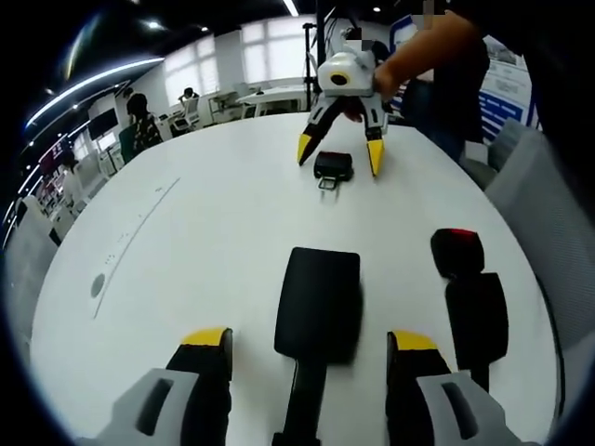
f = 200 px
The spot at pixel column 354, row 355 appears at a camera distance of 11.4 cm.
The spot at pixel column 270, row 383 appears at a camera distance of 10.3 cm.
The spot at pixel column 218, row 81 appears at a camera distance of 263.8 cm.
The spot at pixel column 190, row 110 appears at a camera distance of 245.4 cm.
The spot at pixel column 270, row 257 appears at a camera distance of 17.4 cm.
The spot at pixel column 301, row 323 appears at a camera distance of 10.7 cm.
